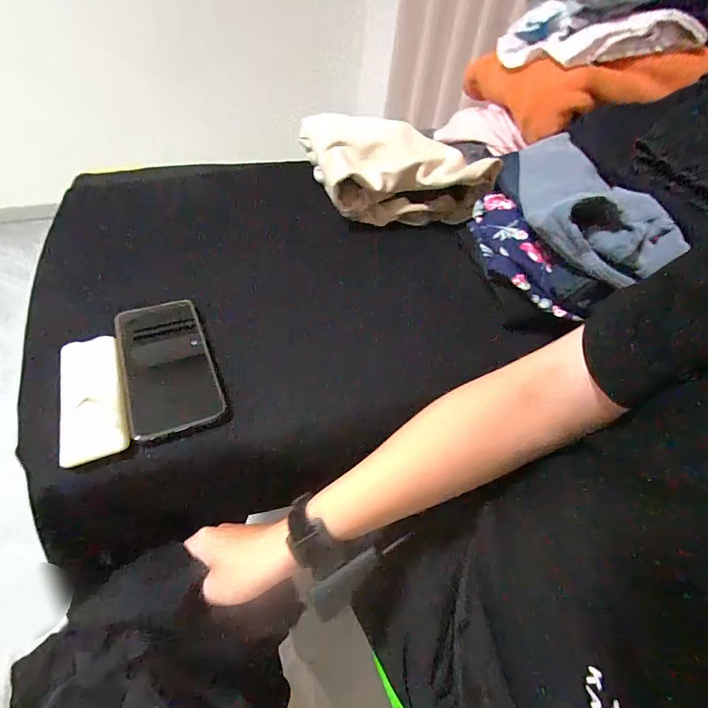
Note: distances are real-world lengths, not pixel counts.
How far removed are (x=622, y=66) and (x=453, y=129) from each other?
25.3 cm

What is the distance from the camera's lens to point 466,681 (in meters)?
0.321

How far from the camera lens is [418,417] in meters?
0.343

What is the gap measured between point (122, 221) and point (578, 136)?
2.322ft

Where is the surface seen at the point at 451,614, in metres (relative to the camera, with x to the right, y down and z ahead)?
(0.090, 0.240, 0.356)

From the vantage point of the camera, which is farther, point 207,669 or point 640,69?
point 640,69

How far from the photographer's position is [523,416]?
0.310m

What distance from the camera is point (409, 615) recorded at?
391 millimetres

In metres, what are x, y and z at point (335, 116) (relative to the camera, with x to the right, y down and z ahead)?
(-0.032, -0.399, 0.651)

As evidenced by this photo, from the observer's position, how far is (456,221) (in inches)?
25.85

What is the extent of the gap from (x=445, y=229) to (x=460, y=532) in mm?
482

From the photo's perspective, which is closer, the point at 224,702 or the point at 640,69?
the point at 224,702

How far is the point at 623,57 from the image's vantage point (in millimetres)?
506

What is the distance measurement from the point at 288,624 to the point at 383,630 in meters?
0.153

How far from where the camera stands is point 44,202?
183.7 cm

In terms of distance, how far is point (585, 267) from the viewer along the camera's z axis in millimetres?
404

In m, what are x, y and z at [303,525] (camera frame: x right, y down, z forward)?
(-0.043, 0.145, 0.328)

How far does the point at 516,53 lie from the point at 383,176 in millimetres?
280

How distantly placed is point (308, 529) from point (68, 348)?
27.9 centimetres

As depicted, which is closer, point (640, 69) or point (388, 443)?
point (388, 443)

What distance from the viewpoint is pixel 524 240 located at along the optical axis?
1.561 feet

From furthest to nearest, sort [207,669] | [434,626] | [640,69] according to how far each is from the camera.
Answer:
[640,69]
[207,669]
[434,626]

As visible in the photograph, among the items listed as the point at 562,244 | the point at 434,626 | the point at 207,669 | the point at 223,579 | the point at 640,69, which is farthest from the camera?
the point at 640,69
